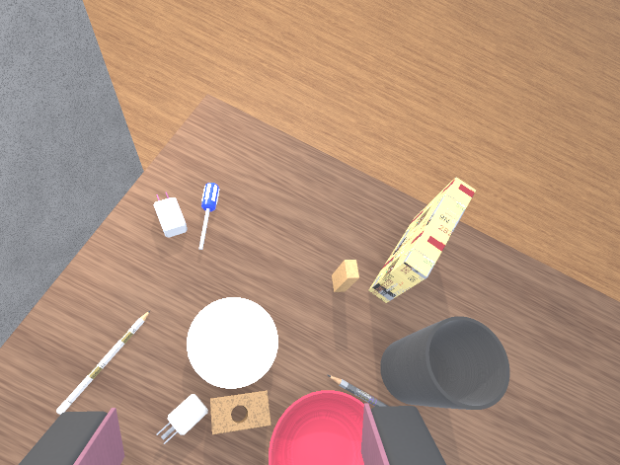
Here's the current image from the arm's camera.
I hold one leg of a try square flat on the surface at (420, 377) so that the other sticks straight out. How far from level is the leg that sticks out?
1 degree
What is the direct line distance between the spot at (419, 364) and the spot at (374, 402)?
4 in
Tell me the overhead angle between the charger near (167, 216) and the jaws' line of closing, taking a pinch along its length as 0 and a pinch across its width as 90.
66 degrees
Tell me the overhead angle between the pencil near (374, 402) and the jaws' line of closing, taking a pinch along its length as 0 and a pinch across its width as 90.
29 degrees
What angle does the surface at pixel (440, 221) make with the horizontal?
0 degrees
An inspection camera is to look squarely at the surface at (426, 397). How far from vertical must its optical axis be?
88 degrees
